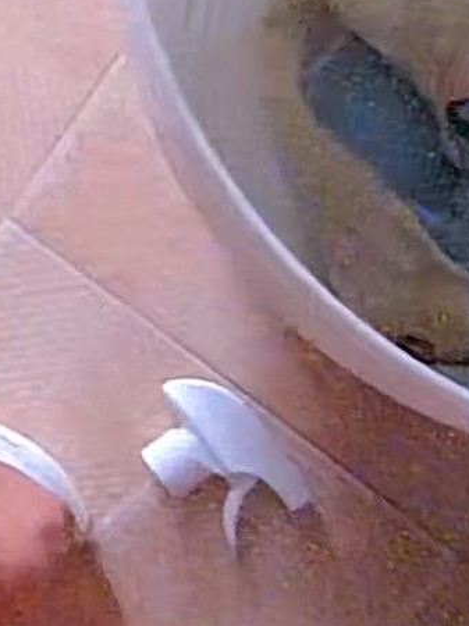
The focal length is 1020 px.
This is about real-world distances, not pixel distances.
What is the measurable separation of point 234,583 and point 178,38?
10.99 inches

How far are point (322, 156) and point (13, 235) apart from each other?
16.3 cm

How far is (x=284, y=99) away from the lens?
515mm

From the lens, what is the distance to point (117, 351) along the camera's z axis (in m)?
0.54

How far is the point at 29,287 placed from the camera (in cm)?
54.2

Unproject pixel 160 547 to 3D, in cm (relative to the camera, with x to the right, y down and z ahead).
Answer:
(-4.0, 12.6, 54.2)

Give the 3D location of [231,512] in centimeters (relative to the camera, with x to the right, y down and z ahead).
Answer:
(-0.2, 10.3, 52.1)

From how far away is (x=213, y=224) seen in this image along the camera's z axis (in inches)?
20.69

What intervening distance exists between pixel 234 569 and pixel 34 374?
0.15 metres

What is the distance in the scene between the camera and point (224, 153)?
0.52m

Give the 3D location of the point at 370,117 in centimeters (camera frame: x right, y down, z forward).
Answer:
(6.4, -9.1, 50.4)

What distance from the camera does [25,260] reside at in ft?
1.77

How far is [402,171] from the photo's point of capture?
502 mm

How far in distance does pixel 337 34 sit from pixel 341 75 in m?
0.02

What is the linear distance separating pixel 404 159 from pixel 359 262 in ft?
0.17

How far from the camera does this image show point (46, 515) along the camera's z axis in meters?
0.34

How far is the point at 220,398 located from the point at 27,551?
0.683ft

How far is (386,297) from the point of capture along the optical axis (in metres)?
0.51
